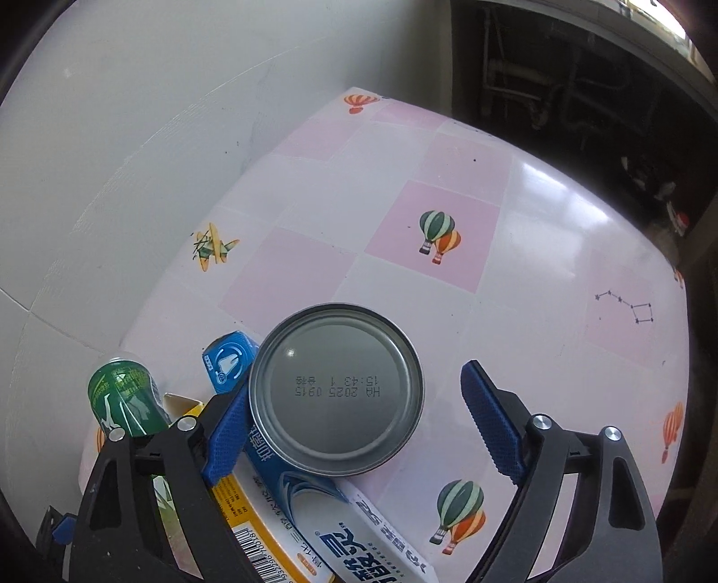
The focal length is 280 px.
**Measure how far the surface at (431, 448) and the surface at (593, 351) are from each other. I need it in inches.**
5.7

**How far does the camera sit from the surface at (540, 372) in inches?**
6.3

**From where this photo was taken, how far away is the surface at (464, 462) in inches?**
5.6

**Which has the larger depth value, the surface at (372, 241) or the surface at (431, 448)?**
surface at (372, 241)

**Find the distance between the surface at (593, 351) and the camera. I need it in inches.**
6.1

